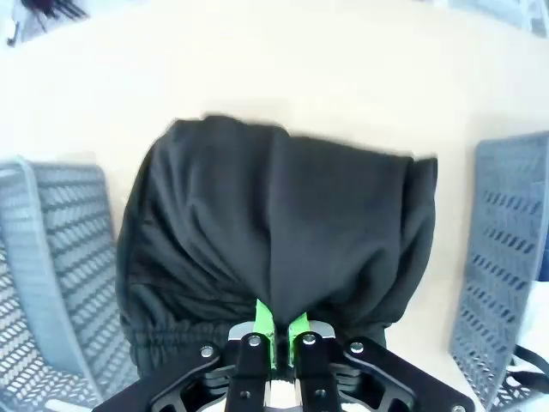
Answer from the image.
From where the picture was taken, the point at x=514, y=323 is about 20.7 cm away.
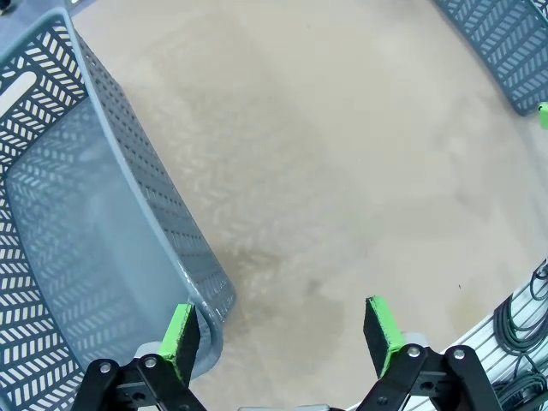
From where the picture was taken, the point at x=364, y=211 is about 27.8 cm away.
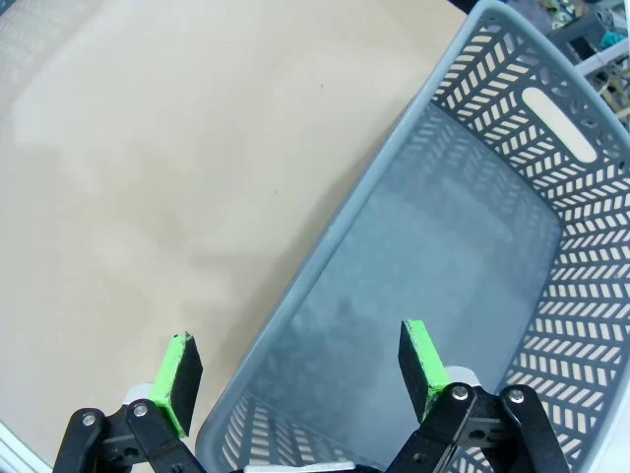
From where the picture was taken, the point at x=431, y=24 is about 30.8 cm away.
